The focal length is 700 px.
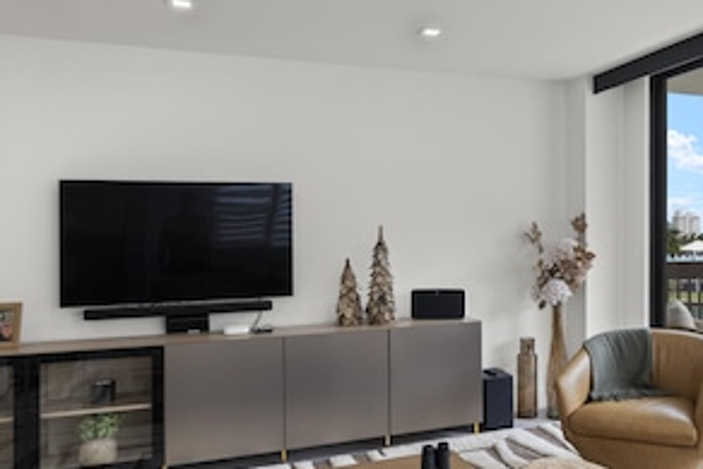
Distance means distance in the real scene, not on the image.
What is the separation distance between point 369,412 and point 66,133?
2.30 m

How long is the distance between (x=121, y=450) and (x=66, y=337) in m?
0.75

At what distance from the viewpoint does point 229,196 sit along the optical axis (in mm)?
4417

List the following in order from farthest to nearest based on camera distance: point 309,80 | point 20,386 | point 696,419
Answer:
point 309,80
point 20,386
point 696,419

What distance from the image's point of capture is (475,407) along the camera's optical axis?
4.34 metres

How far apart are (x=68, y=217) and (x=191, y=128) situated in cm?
83

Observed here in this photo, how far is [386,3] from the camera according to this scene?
3.47m

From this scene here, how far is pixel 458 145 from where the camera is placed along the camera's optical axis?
4.84 m

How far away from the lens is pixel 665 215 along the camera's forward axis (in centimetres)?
434

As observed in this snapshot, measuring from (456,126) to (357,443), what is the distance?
219 centimetres

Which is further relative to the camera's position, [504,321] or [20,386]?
[504,321]

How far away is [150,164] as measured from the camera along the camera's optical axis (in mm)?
4503

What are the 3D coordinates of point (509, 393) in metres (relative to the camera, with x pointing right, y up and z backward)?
(1.03, -1.03, -4.42)

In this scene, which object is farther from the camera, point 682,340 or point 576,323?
point 576,323

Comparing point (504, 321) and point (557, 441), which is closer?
point (557, 441)

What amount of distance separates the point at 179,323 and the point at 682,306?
3071 mm

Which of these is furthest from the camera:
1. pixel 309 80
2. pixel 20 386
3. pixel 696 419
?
pixel 309 80

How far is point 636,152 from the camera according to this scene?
4567 millimetres

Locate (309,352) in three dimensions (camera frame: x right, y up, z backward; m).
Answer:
(-0.21, -0.68, -4.14)

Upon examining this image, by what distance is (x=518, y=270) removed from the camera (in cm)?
490

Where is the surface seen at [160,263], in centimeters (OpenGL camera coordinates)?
(-102, -18, -431)

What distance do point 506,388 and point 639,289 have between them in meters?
1.14

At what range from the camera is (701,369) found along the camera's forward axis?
3214mm
